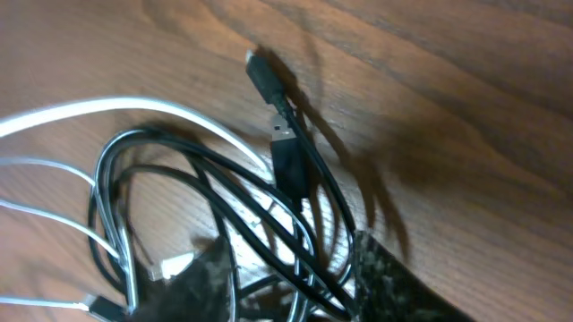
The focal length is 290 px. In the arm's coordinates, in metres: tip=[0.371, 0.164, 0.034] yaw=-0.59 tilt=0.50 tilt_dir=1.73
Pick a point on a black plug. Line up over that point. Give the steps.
Black plug: at (288, 160)
Spot straight below the gripper: (315, 229)
Error right in the image ≈ -0.012 m
Error up in the image ≈ 0.032 m
Image right, in the arm's axes = (cos(yaw), sin(yaw)) = (cos(-0.59), sin(-0.59)) = (0.831, -0.556)
Image up, in the arm's axes = (-sin(yaw), cos(yaw)) = (0.556, 0.831)
Move = error right × image right + error up × image up = -0.012 × (0.831, -0.556) + 0.032 × (0.556, 0.831) = (0.008, 0.033) m
Target = tip + move = (0.371, 0.164) + (0.008, 0.033) = (0.379, 0.197) m
Length of the move = √(0.008² + 0.033²) = 0.034 m
Lined up to begin with (within 0.02 m)? 0.034 ≥ 0.02, so no
